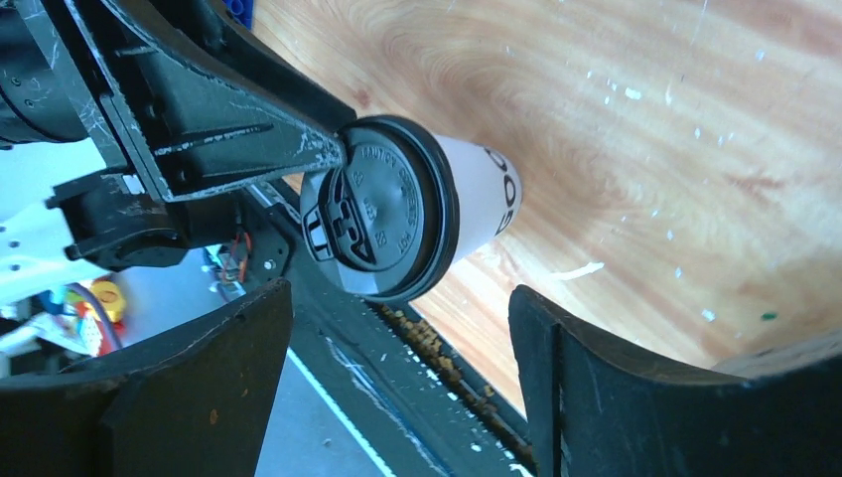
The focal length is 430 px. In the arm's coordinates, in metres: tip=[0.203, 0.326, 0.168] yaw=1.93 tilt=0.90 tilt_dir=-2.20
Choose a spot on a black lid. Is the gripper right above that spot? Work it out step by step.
Black lid: pixel (378, 204)
Going straight down, the gripper lands at: (548, 231)
Gap right in the picture ≈ -0.036 m
Gap up in the picture ≈ 0.025 m
Picture right, in the arm's axes = (cos(yaw), sin(yaw)) = (cos(1.93), sin(1.93)) = (-0.352, 0.936)
Picture up, in the arm's axes = (-sin(yaw), cos(yaw)) = (-0.936, -0.352)
Move = gap right × picture right + gap up × picture up = -0.036 × (-0.352, 0.936) + 0.025 × (-0.936, -0.352) = (-0.011, -0.042) m
New position = tip + move = (0.203, 0.326) + (-0.011, -0.042) = (0.192, 0.284) m
Distance to move = √((-0.011)² + (-0.042)²) = 0.043 m
Lined up (within 0.02 m)? 0.043 ≥ 0.02, so no
